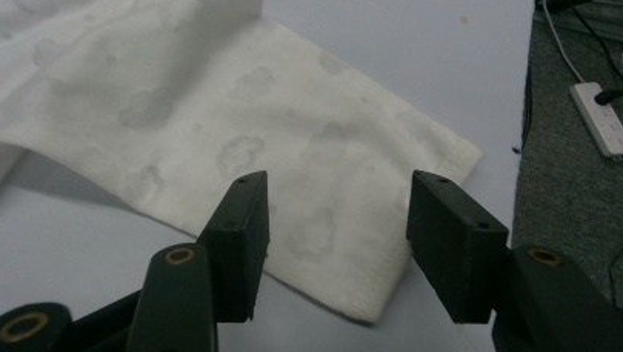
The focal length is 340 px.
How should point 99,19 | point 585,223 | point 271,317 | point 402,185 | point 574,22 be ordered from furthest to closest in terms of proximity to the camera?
point 574,22, point 585,223, point 99,19, point 402,185, point 271,317

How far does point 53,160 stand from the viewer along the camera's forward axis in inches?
4.93

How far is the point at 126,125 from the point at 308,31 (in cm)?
8.9

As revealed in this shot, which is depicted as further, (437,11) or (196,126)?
(437,11)

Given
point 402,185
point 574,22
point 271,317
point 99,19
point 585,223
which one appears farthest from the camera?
point 574,22

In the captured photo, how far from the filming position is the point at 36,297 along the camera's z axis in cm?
10.8

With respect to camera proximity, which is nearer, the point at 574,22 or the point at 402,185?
the point at 402,185

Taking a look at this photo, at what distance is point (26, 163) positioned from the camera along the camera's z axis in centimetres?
12.4

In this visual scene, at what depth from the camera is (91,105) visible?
0.13 meters

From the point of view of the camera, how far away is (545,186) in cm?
82.7

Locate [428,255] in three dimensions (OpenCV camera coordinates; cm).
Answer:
(3.0, 2.0, 8.5)

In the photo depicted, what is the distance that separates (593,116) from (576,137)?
70 mm

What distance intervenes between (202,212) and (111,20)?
0.317 ft

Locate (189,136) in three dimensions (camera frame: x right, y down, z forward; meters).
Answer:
(-0.047, -0.016, 0.130)

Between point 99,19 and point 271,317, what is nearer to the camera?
point 271,317

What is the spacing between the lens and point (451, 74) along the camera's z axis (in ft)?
0.49

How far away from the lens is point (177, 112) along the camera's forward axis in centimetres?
13.3

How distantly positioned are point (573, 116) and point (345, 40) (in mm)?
1028

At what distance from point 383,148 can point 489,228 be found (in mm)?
70

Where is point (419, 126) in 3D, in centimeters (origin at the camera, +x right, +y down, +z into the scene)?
(4.4, -2.0, 13.8)

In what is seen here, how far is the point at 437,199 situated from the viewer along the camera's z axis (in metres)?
0.08

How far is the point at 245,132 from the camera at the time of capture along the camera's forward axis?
0.429 ft

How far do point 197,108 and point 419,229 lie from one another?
9.6 cm
